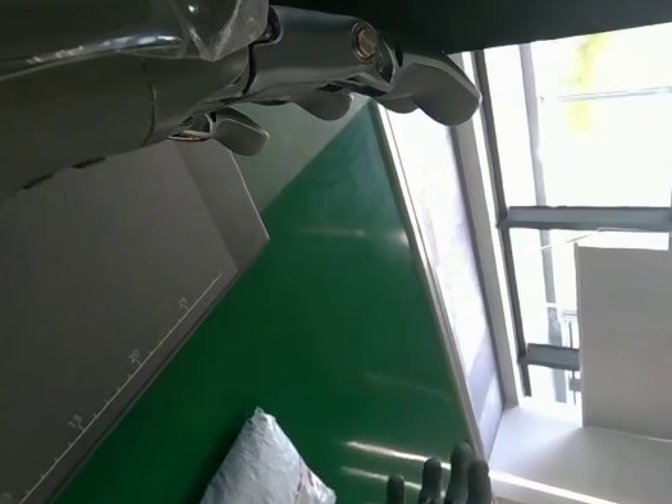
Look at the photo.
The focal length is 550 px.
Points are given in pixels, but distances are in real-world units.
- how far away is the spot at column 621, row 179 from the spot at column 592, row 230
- approx. 0.29 metres
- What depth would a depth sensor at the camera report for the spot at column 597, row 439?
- approx. 2.97 metres
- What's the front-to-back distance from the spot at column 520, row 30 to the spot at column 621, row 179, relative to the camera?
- approx. 2.30 metres
